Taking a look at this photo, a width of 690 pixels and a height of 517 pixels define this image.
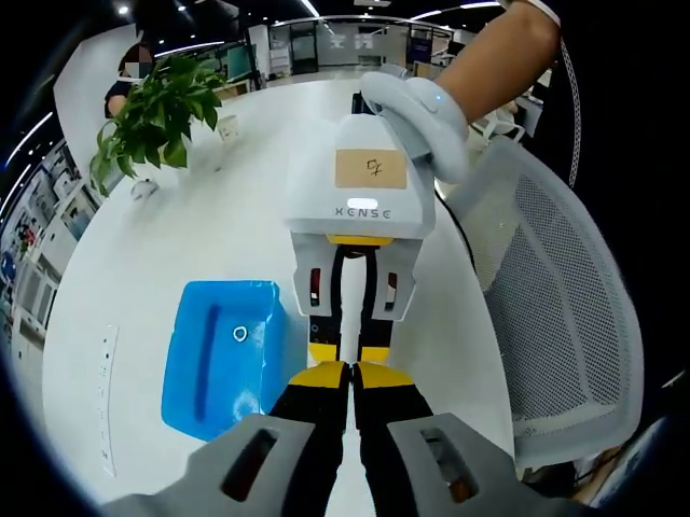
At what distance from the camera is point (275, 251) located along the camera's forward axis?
0.310 metres

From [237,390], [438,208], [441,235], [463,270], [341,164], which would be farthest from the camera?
[438,208]

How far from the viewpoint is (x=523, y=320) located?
240mm

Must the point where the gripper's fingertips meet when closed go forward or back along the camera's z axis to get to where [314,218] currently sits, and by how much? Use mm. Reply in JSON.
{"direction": "back", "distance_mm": 30}

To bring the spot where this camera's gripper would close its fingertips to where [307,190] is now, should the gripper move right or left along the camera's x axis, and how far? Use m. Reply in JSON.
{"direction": "left", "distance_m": 0.020}

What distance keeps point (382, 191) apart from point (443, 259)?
0.247 metres

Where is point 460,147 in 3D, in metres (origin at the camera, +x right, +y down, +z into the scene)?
(0.049, -0.050, 0.083)

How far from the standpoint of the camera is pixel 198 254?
30.9cm

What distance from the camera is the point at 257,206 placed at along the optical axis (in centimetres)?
37.2

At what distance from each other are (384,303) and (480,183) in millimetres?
282

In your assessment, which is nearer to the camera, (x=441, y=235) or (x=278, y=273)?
(x=278, y=273)

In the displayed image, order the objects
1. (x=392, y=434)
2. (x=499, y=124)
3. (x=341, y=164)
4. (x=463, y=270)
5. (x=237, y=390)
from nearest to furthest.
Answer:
1. (x=392, y=434)
2. (x=341, y=164)
3. (x=237, y=390)
4. (x=463, y=270)
5. (x=499, y=124)

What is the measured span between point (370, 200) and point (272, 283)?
6.44 inches

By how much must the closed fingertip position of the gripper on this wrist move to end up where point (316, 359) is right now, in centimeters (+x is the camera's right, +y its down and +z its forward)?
(-2.9, 1.7, 4.3)

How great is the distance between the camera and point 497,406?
175 millimetres

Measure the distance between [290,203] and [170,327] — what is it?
293mm

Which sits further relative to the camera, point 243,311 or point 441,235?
point 441,235

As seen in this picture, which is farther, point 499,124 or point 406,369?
point 499,124

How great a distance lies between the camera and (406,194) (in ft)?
0.270

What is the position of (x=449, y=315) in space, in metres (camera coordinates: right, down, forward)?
(0.118, 0.067, 0.249)

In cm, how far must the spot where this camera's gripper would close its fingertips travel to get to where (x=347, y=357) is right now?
11.7

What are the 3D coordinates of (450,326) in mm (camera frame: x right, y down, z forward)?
(117, 79, 240)

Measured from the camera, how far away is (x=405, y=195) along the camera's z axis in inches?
3.24

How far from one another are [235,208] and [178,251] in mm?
133

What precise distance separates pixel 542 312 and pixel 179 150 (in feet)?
2.279

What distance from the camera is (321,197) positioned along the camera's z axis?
0.084m

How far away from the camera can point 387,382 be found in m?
0.084
